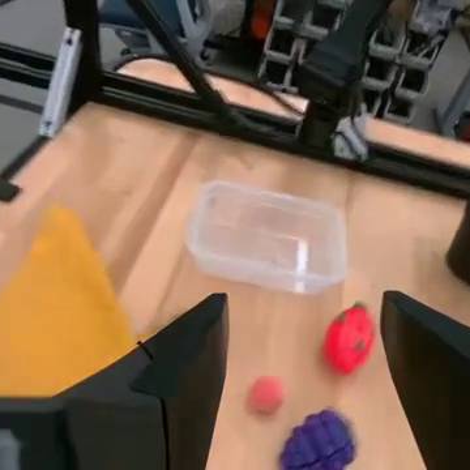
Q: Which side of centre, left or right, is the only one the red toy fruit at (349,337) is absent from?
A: left
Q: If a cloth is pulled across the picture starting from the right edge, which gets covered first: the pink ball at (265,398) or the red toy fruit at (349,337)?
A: the red toy fruit
